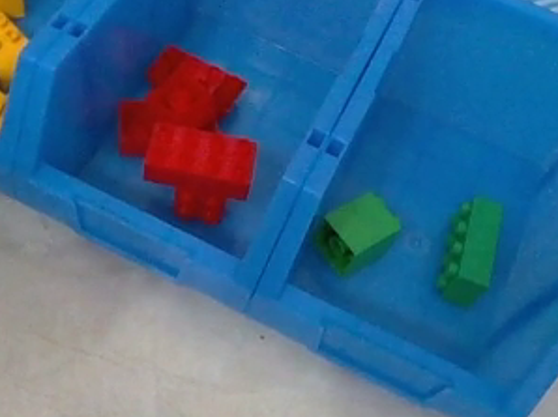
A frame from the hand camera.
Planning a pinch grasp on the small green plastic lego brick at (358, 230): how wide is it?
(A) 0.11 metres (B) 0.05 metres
B
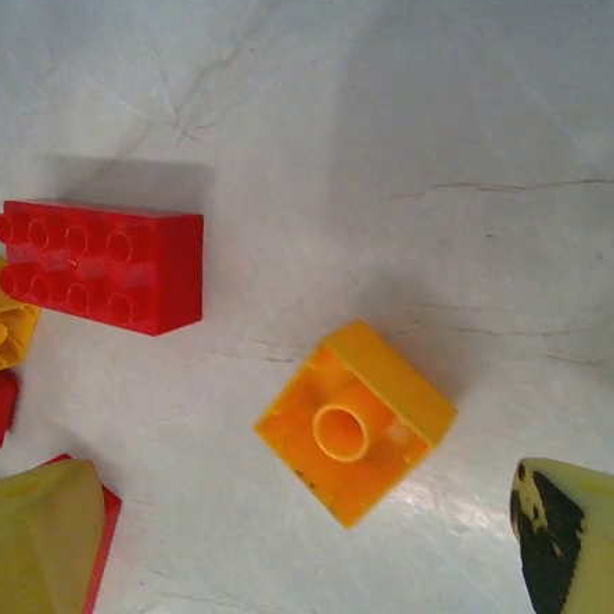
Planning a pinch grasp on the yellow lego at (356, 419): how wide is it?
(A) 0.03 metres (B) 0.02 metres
A
